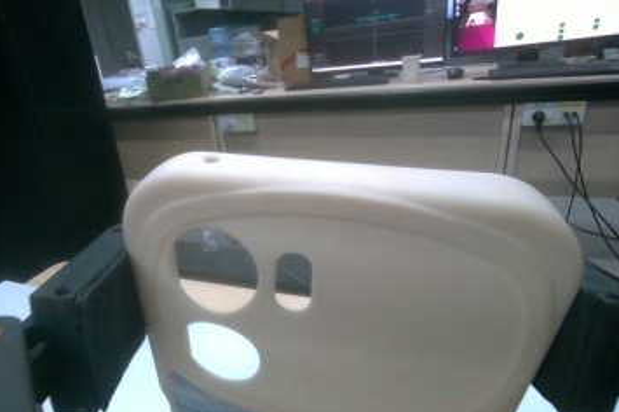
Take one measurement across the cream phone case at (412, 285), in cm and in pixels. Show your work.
Real size ≈ 8.4 cm
Edge pixels: (138, 285), (578, 285)
Size in pixels = 578 - 138 = 440 px
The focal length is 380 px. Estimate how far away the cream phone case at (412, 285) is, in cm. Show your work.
Depth = focal length · real size / size in pixels = 380 · 8.4 / 440 = 7.3 cm
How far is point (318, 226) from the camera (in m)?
0.068
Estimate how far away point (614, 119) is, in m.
1.201
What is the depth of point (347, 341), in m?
0.076
